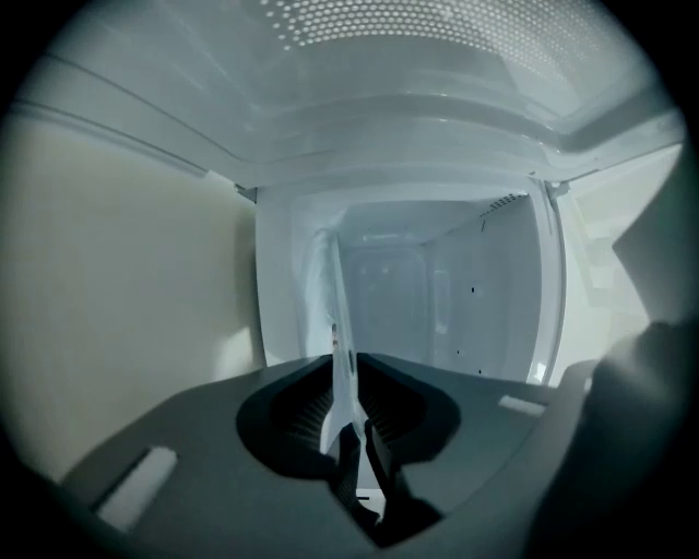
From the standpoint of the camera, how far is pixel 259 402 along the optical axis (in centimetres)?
4.8

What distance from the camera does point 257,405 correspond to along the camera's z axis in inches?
1.81

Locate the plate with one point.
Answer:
(340,318)

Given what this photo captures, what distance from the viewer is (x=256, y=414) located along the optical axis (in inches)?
1.64

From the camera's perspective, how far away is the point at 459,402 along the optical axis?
0.144ft

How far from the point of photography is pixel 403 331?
304mm

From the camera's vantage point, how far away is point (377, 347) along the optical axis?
1.002ft

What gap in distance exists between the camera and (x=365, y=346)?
1.009ft
